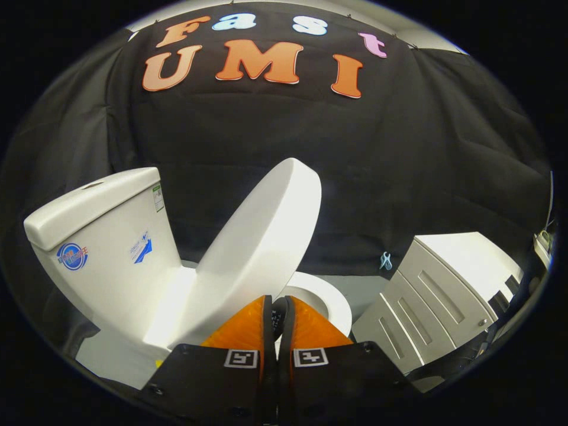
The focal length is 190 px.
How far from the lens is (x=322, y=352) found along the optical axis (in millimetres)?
63

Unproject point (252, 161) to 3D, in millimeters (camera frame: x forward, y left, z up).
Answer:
(876, 147, 277)

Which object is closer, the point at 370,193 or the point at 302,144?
the point at 302,144

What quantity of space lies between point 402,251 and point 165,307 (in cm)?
146.1

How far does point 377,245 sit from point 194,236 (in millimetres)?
1165

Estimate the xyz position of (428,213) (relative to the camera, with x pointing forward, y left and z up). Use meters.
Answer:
(1.086, -1.016, 0.012)

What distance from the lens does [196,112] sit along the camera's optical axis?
2.398 ft

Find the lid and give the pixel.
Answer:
(258, 236)

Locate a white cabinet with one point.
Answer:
(442, 290)

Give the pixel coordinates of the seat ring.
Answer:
[330,302]

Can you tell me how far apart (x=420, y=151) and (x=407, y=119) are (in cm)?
23.9

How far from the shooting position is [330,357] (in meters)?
0.059

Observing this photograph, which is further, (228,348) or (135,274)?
(135,274)

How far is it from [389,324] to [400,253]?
919 millimetres

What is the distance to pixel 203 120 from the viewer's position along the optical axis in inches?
29.80

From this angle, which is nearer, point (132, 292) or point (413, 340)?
point (132, 292)

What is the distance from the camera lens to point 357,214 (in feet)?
3.493

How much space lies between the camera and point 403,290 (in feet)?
1.548

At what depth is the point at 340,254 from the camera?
1.173 meters

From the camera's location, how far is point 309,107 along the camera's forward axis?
30.82 inches
